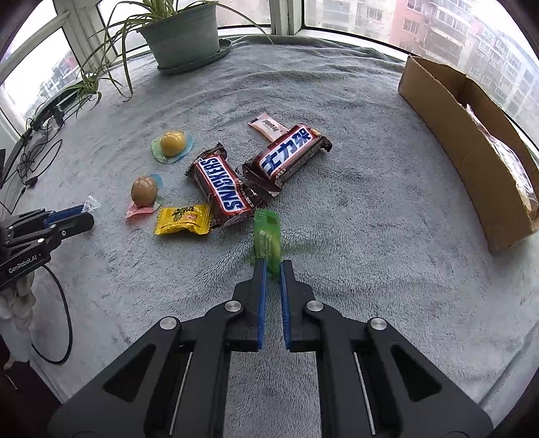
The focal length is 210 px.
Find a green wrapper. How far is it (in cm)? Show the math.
Pixel: (266, 221)
Edge pixels: (267, 210), (267, 267)
Size in pixels = 267 - 210 = 57 px
Actual size ≈ 3.6 cm
Distance = focal length × actual size / size in pixels = 210 × 3.6 / 57 = 13.3 cm
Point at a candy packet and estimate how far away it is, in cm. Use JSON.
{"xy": [195, 218], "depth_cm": 14.1}
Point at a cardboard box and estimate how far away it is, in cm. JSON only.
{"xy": [433, 102], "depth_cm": 15.5}
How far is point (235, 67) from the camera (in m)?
0.259
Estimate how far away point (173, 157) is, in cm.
18.0
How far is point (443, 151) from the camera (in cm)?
16.6
